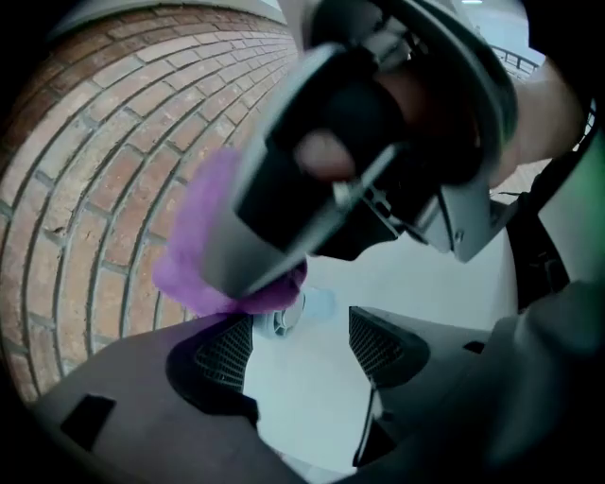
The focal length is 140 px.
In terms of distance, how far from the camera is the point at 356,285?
0.25 meters

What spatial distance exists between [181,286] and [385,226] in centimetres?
16.6

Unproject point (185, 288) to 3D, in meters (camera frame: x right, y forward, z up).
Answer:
(-0.083, 0.085, -0.035)

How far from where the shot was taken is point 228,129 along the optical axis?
319 millimetres

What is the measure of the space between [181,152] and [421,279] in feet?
1.72

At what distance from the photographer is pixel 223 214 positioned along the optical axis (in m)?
0.05

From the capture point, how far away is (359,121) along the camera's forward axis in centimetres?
4.0

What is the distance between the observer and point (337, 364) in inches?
7.97

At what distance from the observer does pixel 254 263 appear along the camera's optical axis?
0.06m

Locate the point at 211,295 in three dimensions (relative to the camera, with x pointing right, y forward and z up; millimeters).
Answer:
(-64, 90, -39)

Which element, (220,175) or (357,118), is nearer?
(357,118)

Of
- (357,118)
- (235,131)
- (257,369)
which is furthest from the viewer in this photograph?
(235,131)

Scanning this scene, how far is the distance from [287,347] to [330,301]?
5.12 inches

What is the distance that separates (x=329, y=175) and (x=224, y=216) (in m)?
0.04

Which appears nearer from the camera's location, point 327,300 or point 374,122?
point 374,122

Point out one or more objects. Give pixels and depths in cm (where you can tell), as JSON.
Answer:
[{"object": "fan", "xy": [304, 309]}, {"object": "cloth", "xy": [187, 255], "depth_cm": 8.2}]

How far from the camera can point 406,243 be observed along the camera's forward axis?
0.759ft

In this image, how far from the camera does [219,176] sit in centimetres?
9.1
